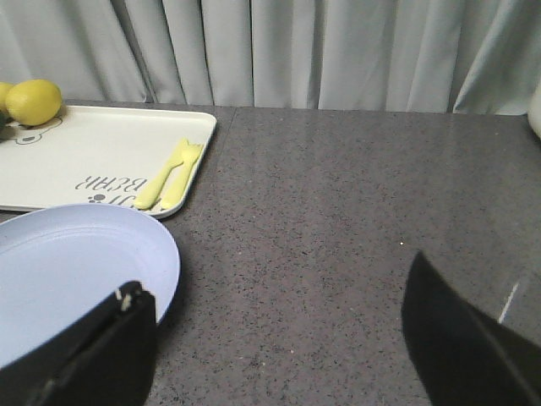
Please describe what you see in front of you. I see a dark speckled tabletop with a pale round plate at the left and a cream tray behind it holding two yellow utensils and something yellow and rounded at its far corner. A light grey curtain hangs along the back, and a white object is partly visible at the right edge. My two dark gripper fingers show blurrily at the bottom, and the middle of the table is clear.
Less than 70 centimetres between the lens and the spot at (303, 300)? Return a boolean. True
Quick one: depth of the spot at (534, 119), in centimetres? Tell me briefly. About 62.4 centimetres from the camera.
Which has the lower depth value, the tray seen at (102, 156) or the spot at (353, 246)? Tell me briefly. The spot at (353, 246) is in front.
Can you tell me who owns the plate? I can't tell who owns it just from the photo.
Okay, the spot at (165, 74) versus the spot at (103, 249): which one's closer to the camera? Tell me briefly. The spot at (103, 249) is closer to the camera.
